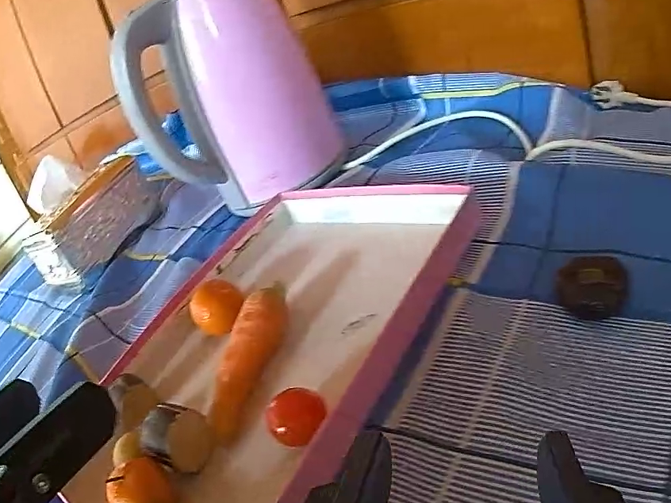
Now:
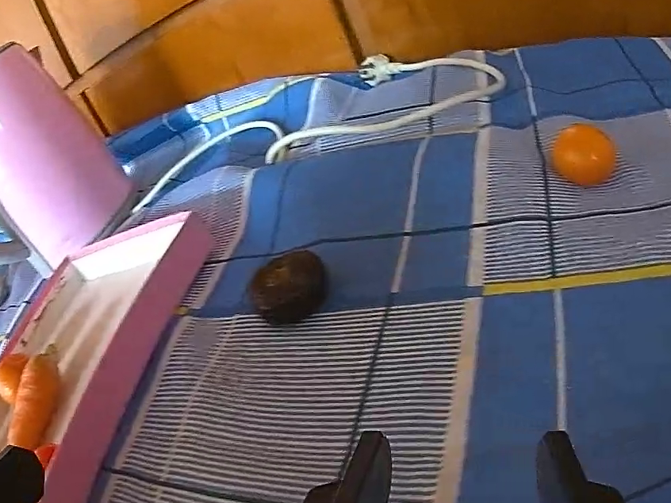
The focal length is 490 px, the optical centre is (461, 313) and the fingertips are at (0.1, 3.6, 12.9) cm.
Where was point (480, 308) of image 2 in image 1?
out of view
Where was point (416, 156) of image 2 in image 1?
out of view
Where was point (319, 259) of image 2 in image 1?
[623, 268]
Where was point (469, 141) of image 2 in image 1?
out of view
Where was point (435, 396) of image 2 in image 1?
out of view
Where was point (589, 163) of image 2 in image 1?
out of view
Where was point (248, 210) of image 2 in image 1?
[514, 200]
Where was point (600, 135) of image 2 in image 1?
out of view
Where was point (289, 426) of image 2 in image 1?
[610, 414]
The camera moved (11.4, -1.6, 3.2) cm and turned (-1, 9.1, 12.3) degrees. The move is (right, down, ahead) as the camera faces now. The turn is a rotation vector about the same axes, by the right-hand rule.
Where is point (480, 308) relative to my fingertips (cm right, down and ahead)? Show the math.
Match in image 1: out of view, so can't triangulate
Estimated depth ≈ 21.5 cm
Right of the camera = (x − centre x) × depth / focal length = (480 − 461) × 21.5 / 490 = 0.8 cm
Down from the camera = (y − centre y) × depth / focal length = (308 − 313) × 21.5 / 490 = -0.2 cm
Offset = (right, down, depth) − fingertips = (0.8, -0.2, 21.5) − (0.1, 3.6, 12.9) = (0.7, -3.8, 8.6) cm
If I closed now, would that point be between the fingertips? no
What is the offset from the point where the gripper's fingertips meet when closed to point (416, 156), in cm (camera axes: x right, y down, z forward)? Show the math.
Match in image 1: out of view, so can't triangulate
Estimated depth ≈ 30.4 cm
Right of the camera ≈ -3.0 cm
Down from the camera ≈ -10.1 cm
Offset = (right, down, depth) − fingertips = (-3.0, -10.1, 30.4) − (0.1, 3.6, 12.9) = (-3.1, -13.7, 17.5) cm
If I closed now, would that point be between the fingertips? no
